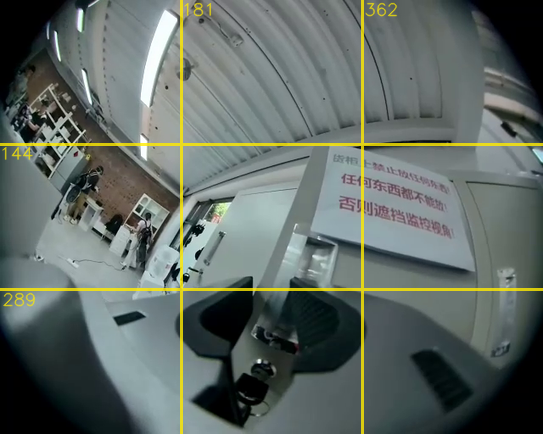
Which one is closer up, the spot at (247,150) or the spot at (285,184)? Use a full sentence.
Of the spot at (285,184) and the spot at (247,150), the one nearer the lens is the spot at (285,184).
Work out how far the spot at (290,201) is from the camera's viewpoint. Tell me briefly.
The spot at (290,201) is at a depth of 0.28 m.
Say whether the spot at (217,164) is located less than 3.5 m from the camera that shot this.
Yes.
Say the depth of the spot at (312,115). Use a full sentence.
The spot at (312,115) has a depth from the camera of 0.96 m.
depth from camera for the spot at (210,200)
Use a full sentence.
The distance from the camera to the spot at (210,200) is 3.01 m.
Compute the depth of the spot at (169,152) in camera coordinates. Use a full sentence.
The distance from the camera to the spot at (169,152) is 2.32 m.
